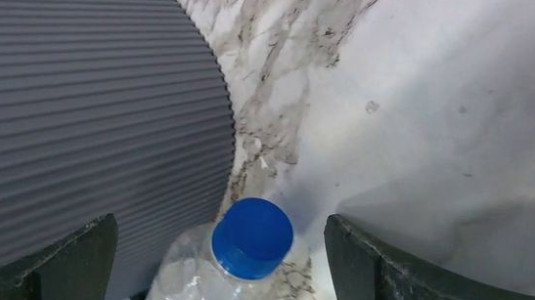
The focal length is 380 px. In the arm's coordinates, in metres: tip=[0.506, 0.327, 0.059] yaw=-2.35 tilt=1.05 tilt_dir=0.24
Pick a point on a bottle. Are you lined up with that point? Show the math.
Bottle: pixel (210, 297)
Spot straight below the gripper: (232, 221)
Error right in the picture ≈ -0.022 m
Error up in the picture ≈ -0.052 m
Picture right, in the arm's axes = (cos(yaw), sin(yaw)) = (cos(-2.35), sin(-2.35)) = (-0.703, -0.711)
Picture up, in the arm's axes = (-sin(yaw), cos(yaw)) = (0.711, -0.703)
Move = error right × picture right + error up × picture up = -0.022 × (-0.703, -0.711) + (-0.052) × (0.711, -0.703) = (-0.022, 0.052) m
Goal = tip + move = (0.506, 0.327) + (-0.022, 0.052) = (0.484, 0.379) m
Length of the move = √((-0.022)² + 0.052²) = 0.056 m
Lined up (within 0.02 m)? 0.056 ≥ 0.02, so no
